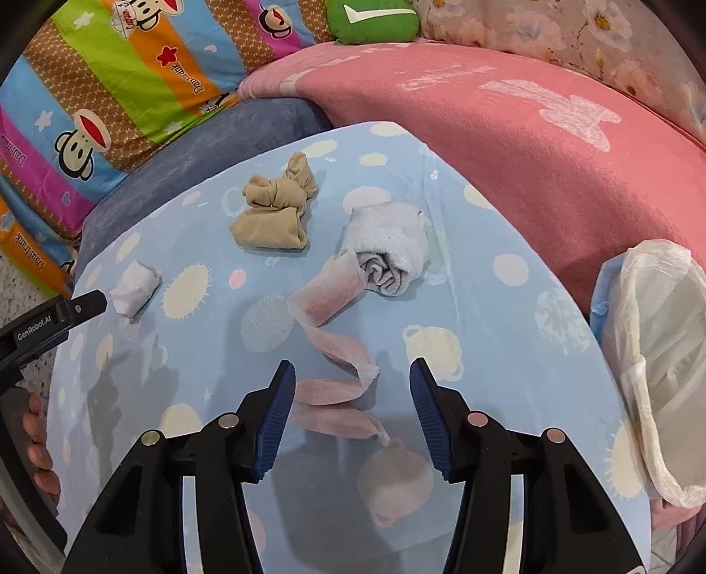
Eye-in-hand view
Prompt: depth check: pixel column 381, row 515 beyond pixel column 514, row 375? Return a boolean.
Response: False

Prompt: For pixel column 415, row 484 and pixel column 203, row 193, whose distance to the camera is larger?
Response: Pixel column 203, row 193.

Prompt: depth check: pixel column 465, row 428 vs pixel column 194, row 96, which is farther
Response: Pixel column 194, row 96.

